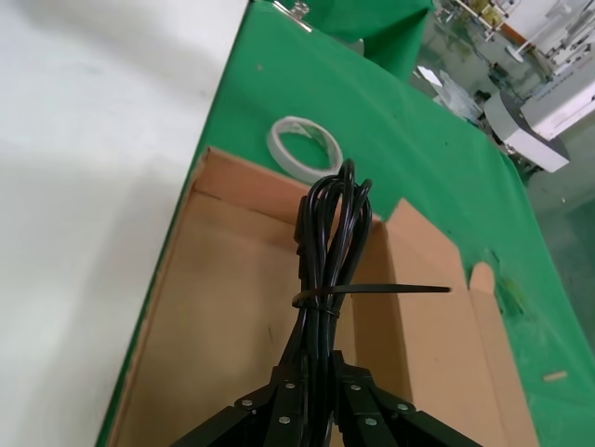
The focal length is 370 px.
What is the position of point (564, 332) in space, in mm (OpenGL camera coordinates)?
(373, -150, -506)

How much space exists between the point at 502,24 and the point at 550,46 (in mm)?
736

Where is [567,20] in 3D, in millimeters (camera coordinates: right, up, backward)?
(3487, 2676, -4690)

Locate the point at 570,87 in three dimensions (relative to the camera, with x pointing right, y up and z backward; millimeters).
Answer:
(1905, 976, -2532)

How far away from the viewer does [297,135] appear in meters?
0.439

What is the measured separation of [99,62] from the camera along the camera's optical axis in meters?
0.343

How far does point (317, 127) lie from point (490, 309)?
0.309 m

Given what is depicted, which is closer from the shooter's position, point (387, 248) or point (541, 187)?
point (387, 248)

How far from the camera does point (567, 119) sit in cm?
257.7

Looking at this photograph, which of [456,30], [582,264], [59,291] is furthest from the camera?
[456,30]

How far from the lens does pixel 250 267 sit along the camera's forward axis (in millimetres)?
307

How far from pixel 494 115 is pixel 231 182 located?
2.967 m

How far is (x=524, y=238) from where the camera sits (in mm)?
601

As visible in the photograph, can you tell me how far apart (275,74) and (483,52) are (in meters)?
4.793

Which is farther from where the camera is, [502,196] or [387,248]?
[502,196]

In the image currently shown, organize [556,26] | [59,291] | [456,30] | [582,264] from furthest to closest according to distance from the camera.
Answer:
[556,26]
[456,30]
[582,264]
[59,291]

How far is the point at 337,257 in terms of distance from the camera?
162 mm

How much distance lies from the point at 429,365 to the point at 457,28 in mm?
5119

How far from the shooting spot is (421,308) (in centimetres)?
32.8

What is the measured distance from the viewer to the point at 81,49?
34.0 cm

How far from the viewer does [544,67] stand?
16.707ft

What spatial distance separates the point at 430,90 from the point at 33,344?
2990 mm
